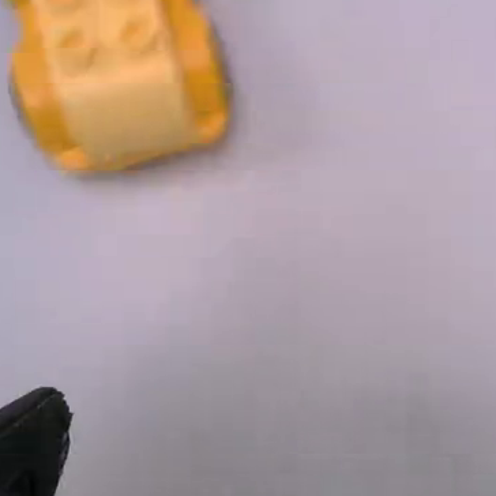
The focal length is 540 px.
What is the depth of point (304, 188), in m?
0.189
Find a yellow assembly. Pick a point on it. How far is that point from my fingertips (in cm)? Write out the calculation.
Where the fingertips would meet: pixel (325, 416), depth ≈ 9.5 cm
Yellow assembly: pixel (119, 81), depth ≈ 14.5 cm
Forward = object depth - fingertip depth = 14.5 - 9.5 = 5.0 cm
Right of the fingertips ≈ -5.6 cm
Down from the fingertips ≈ -7.3 cm
Straight-line distance = √(forward² + right² + down²) = √(5.0² + (-5.6)² + (-7.3)²) = 10.5 cm
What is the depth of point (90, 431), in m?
0.165
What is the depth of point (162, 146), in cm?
16.3
